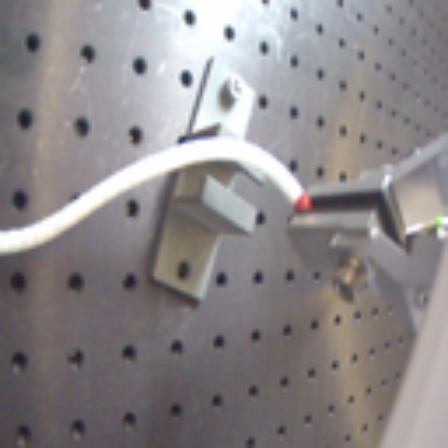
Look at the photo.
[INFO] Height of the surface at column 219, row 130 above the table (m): 0.03
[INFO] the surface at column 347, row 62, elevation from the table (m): 0.00
